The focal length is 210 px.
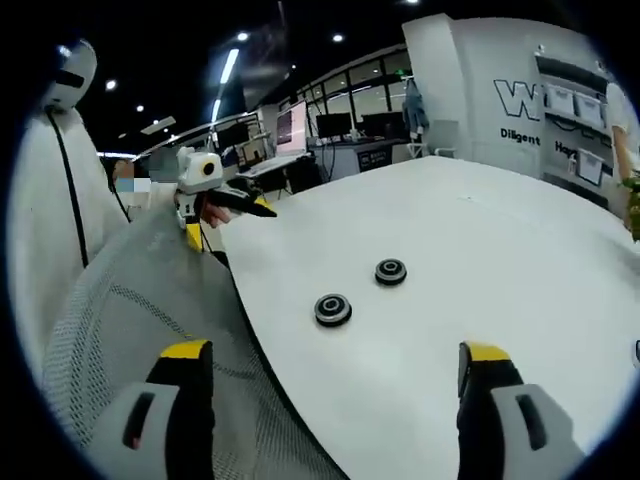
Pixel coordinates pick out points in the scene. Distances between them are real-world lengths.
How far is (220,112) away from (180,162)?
5342 millimetres

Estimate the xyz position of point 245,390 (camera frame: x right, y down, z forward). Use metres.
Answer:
(-0.092, 0.159, 0.179)

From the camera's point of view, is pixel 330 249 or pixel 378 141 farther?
pixel 378 141

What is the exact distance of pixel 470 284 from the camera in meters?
0.240

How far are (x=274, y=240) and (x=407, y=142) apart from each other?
2.461m

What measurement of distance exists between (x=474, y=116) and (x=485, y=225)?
7.250ft

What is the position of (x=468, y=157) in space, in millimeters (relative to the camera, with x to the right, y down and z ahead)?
(1546, -983, 1834)

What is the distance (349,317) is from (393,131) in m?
2.711

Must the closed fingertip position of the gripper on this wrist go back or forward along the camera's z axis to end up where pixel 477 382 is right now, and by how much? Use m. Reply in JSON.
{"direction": "back", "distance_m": 0.067}

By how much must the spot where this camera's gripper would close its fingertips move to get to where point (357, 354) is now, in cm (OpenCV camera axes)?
(2.5, 5.1, 7.2)

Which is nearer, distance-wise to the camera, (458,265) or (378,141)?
(458,265)

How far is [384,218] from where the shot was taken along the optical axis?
1.488 feet

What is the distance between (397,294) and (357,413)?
0.517 feet

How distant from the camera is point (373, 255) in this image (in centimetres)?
34.4

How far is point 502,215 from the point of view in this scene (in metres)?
0.375

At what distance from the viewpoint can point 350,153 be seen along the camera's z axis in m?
2.199

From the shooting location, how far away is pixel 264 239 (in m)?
0.471

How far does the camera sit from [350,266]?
1.078ft

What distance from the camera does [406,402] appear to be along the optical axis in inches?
5.52

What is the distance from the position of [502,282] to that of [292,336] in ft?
0.968

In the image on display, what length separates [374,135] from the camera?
8.411 ft

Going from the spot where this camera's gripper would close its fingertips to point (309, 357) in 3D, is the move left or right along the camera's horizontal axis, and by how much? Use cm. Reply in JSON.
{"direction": "left", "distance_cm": 2.5}

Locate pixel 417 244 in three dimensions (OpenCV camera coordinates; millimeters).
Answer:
(153, -2, 345)

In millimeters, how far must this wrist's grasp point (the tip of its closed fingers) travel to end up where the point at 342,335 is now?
105

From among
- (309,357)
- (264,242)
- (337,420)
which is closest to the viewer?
(337,420)

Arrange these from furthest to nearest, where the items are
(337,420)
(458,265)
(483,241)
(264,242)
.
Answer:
(264,242) → (483,241) → (458,265) → (337,420)

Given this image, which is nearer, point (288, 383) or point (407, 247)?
point (288, 383)
